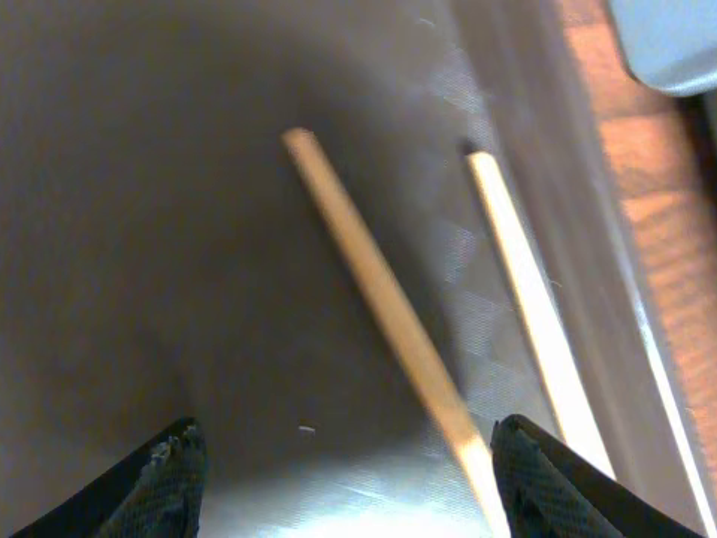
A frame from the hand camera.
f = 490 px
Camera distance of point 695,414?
Looks like 5.1 in.
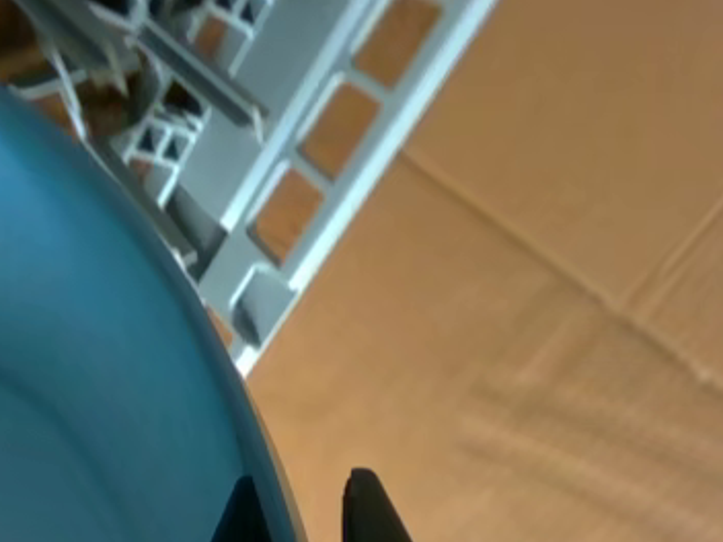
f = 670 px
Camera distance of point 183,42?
Looks like 9.3 in.
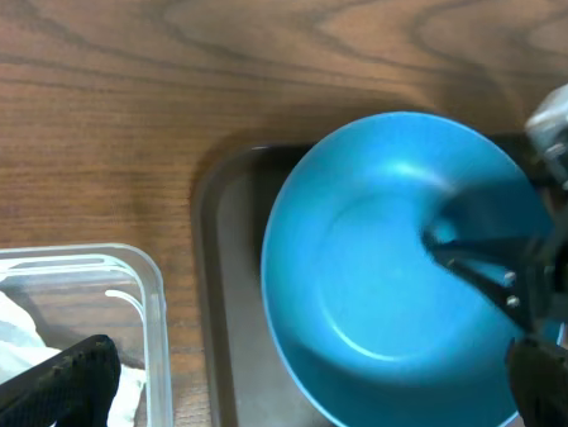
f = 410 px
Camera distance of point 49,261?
Looks like 9.9 in.
